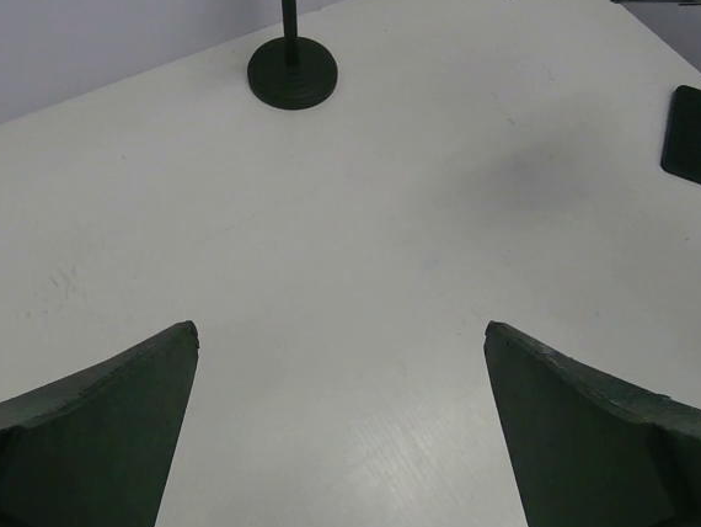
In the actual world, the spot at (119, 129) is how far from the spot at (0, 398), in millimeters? 308
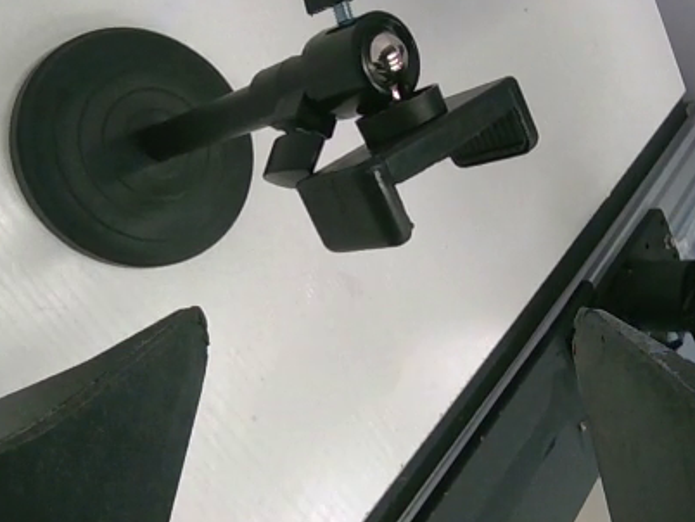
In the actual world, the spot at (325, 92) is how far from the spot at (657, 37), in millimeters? 596
